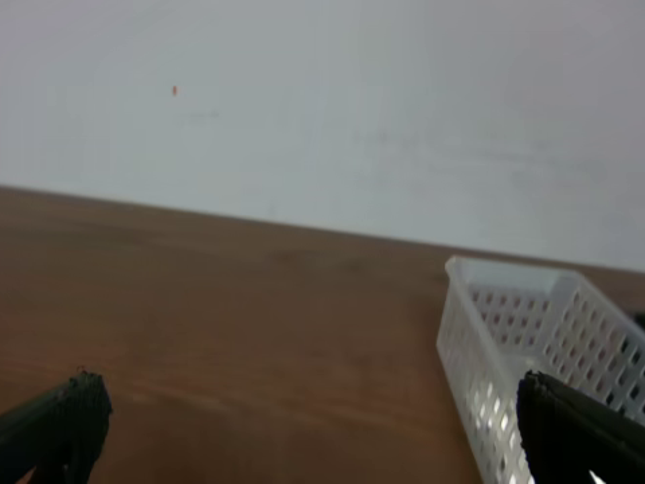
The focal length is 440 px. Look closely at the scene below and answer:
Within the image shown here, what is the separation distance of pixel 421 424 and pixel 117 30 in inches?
22.07

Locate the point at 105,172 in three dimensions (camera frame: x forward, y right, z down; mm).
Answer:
(618, -314, -100)

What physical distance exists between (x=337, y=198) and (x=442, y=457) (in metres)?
0.38

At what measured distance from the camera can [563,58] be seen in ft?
1.74

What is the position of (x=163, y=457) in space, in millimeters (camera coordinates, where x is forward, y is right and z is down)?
(280, -104, 141)

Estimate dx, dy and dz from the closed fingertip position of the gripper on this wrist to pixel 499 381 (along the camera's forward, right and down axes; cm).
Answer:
(18.2, 11.5, 5.4)

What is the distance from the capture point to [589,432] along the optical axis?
0.238 ft

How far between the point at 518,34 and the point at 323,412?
0.48m

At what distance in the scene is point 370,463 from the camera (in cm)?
30.2

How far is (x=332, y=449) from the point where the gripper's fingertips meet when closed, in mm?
241

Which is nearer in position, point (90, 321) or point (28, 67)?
point (90, 321)

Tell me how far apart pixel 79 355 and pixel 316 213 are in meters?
0.37

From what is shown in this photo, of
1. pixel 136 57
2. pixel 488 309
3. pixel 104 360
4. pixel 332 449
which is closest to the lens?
pixel 332 449

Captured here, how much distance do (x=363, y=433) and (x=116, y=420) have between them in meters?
0.18

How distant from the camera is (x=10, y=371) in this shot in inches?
12.67

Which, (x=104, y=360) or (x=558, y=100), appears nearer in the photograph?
(x=104, y=360)

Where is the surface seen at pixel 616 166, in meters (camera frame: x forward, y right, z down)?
(0.587, 0.389, -0.101)

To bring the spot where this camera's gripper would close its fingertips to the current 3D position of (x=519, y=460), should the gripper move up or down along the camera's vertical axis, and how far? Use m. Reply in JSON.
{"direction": "down", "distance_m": 0.091}

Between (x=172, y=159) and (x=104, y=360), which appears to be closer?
(x=104, y=360)

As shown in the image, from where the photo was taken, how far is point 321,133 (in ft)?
1.91

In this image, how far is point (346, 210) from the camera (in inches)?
24.79

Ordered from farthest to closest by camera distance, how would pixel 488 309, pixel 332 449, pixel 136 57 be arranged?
pixel 136 57 > pixel 488 309 > pixel 332 449

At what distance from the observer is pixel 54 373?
0.33 meters

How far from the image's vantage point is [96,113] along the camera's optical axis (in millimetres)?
581

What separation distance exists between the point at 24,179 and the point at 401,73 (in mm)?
557

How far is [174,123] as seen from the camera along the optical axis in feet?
1.91

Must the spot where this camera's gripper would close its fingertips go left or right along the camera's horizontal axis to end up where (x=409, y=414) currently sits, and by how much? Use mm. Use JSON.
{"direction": "right", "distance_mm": 73}
